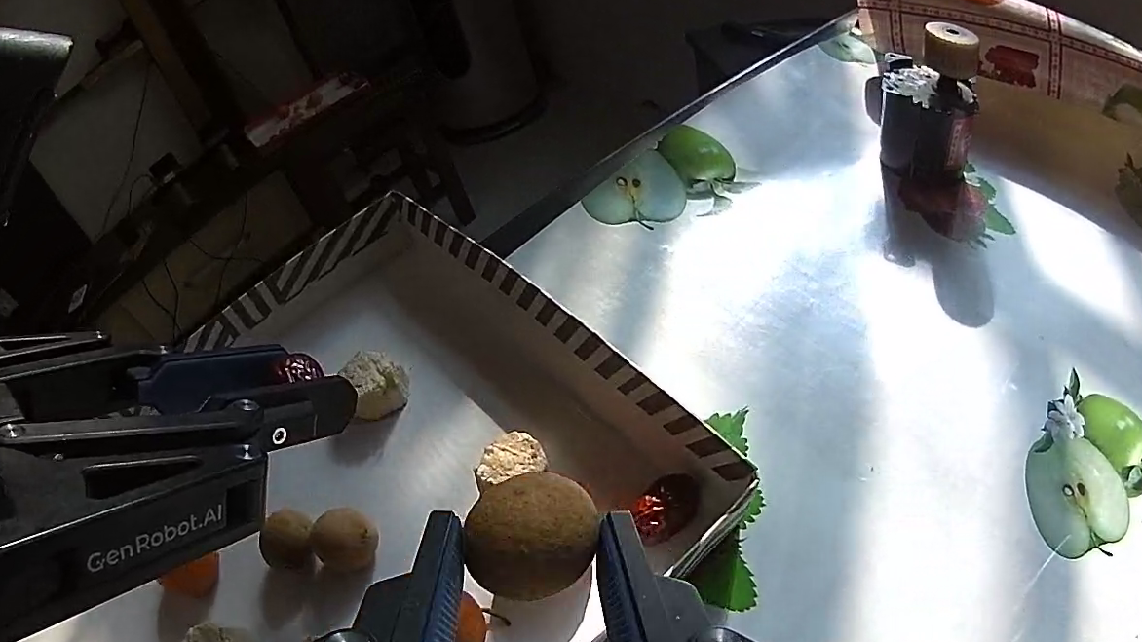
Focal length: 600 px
[request] Suppose the camera were aimed squarely at the cork lid at (949, 45). Which way, left or right, should it pan to center the brown round fruit at (532, 529)?
[reply] Left.
[request] If this photo were flipped top-to-bottom, on which side would the cork lid at (949, 45) appear, right or left?
[reply] Right.
[request] Which statement about distance from the camera is true: the cork lid at (949, 45) is nearer or the brown round fruit at (532, 529) is nearer?
[reply] The brown round fruit is nearer.
[request] Suppose scene points in front of the lens get negative z values. Which object's z is the minimum of the two, the brown round fruit at (532, 529) or the cork lid at (949, 45)?
[reply] The cork lid.
